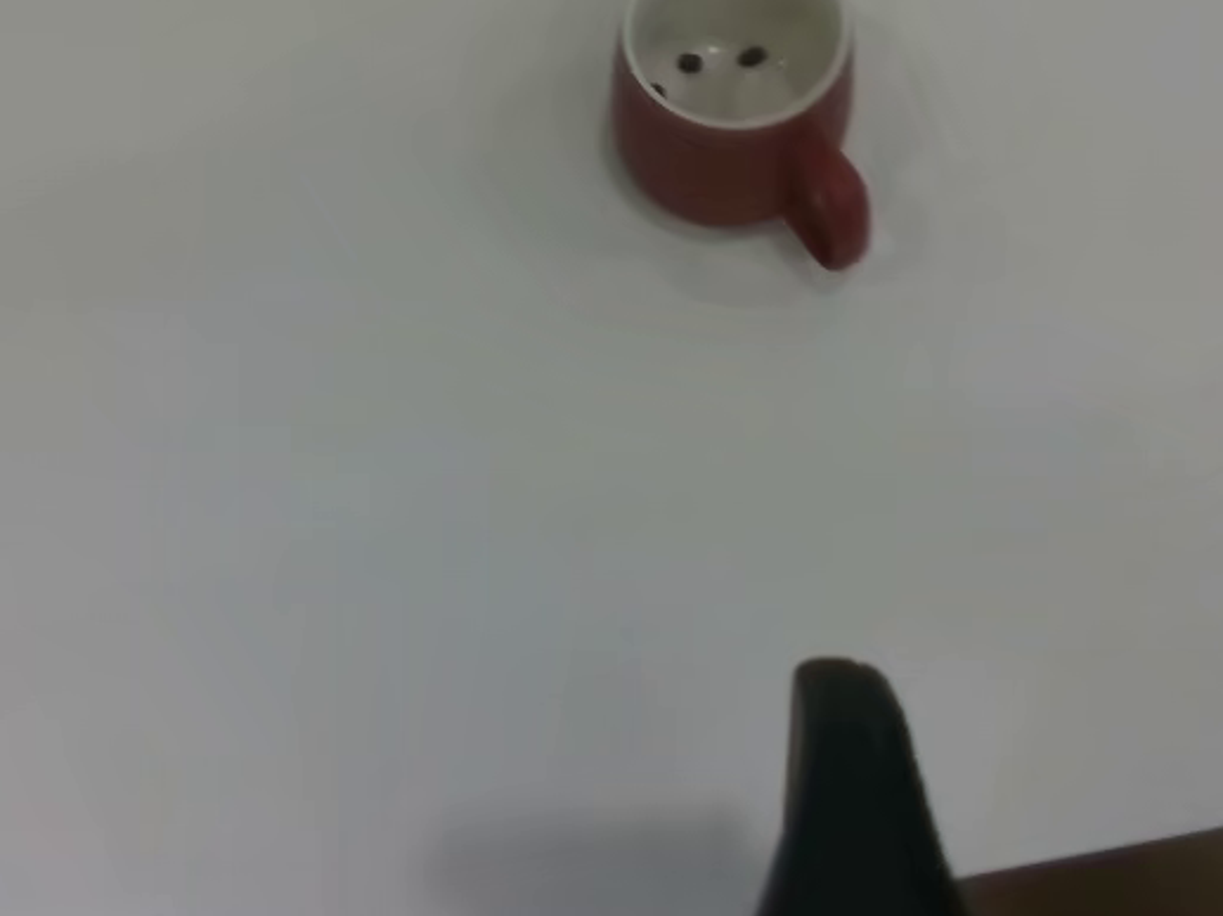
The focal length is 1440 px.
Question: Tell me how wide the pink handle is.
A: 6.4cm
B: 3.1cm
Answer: B

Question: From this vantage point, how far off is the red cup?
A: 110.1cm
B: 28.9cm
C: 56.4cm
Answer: C

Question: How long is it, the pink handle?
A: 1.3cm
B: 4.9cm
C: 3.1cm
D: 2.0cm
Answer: B

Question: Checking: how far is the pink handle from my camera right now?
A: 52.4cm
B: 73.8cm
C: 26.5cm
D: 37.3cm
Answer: A

